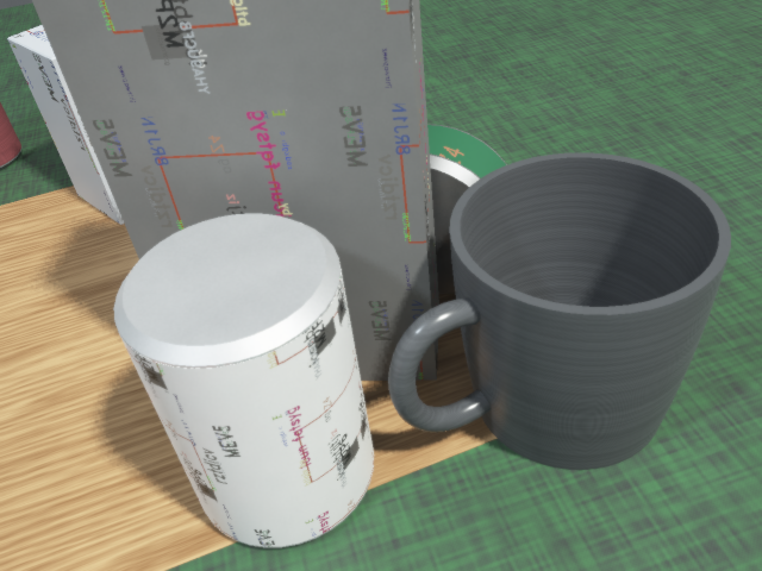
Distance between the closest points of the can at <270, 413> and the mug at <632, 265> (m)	0.011 metres
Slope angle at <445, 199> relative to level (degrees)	90°
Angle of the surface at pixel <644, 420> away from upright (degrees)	7°
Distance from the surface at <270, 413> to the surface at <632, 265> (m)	0.174 metres
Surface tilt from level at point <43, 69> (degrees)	90°
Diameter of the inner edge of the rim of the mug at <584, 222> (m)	0.089 metres
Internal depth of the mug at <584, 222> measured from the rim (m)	0.088 metres
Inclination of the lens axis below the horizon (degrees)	41°
